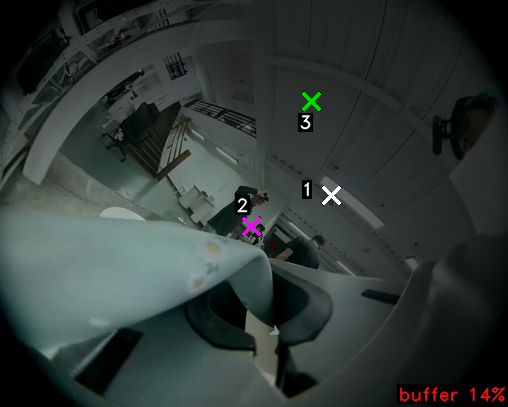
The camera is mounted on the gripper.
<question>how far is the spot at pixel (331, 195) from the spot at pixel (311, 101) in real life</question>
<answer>1.87 m.</answer>
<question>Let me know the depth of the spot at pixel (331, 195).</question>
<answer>2.34 m.</answer>
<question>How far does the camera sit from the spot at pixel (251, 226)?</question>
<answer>3.52 m.</answer>
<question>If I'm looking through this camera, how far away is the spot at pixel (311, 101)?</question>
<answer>1.31 m.</answer>
